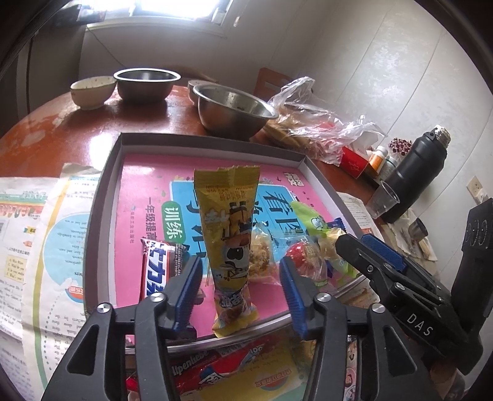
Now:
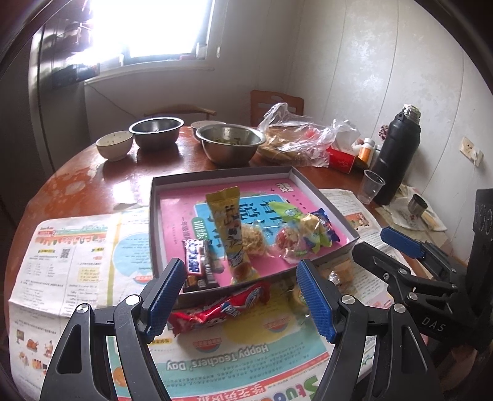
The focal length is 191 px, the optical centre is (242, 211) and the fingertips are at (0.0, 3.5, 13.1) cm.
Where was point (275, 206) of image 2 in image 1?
[298, 209]
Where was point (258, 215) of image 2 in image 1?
[260, 212]
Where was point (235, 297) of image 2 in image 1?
[224, 358]
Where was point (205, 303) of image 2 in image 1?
[171, 360]
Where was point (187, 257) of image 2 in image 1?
[146, 272]
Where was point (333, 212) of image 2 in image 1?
[351, 226]
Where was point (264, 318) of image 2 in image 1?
[256, 373]
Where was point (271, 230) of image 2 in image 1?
[278, 240]
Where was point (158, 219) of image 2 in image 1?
[115, 195]
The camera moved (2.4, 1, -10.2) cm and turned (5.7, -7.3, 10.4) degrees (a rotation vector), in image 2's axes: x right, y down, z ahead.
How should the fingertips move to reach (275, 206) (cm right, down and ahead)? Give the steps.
Same point in image 1: (298, 209)
Lens distortion: small
With the camera's turn undone = (298, 209) rotated by (-5.7, 7.3, -10.4) degrees = (326, 215)
Shift in x = 326 - 275 = 51 px
Pixels from centre = 326 - 242 = 84 px
Depth = (focal length × move right - pixels from centre × move ahead) / shift = (191 × 2.4 - 84 × (-10.2)) / 51 = (458.4 - (-856.8)) / 51 = 1315.2 / 51 = 25.8 cm
Right of the camera = (x - centre x) × depth / focal length = (275 - 242) × 25.8 / 191 = 4.5 cm
Down from the camera = (y - centre y) × depth / focal length = (206 - 211) × 25.8 / 191 = -0.7 cm
From the fingertips = (right, down, depth) - fingertips = (4.5, -0.7, 25.8) - (0.0, 3.5, 13.1) = (4.5, -4.2, 12.7) cm
Between the fingers? no
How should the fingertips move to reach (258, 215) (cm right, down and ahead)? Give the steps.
Same point in image 1: (260, 212)
Lens distortion: small
With the camera's turn undone = (260, 212) rotated by (-5.7, 7.3, -10.4) degrees = (287, 226)
Shift in x = 287 - 258 = 29 px
Pixels from centre = 287 - 242 = 45 px
Depth = (focal length × move right - pixels from centre × move ahead) / shift = (191 × 2.4 - 45 × (-10.2)) / 29 = (458.4 - (-459)) / 29 = 917.4 / 29 = 31.6 cm
Right of the camera = (x - centre x) × depth / focal length = (258 - 242) × 31.6 / 191 = 2.6 cm
Down from the camera = (y - centre y) × depth / focal length = (215 - 211) × 31.6 / 191 = 0.7 cm
From the fingertips = (right, down, depth) - fingertips = (2.6, 0.7, 31.6) - (0.0, 3.5, 13.1) = (2.6, -2.8, 18.5) cm
Between the fingers? no
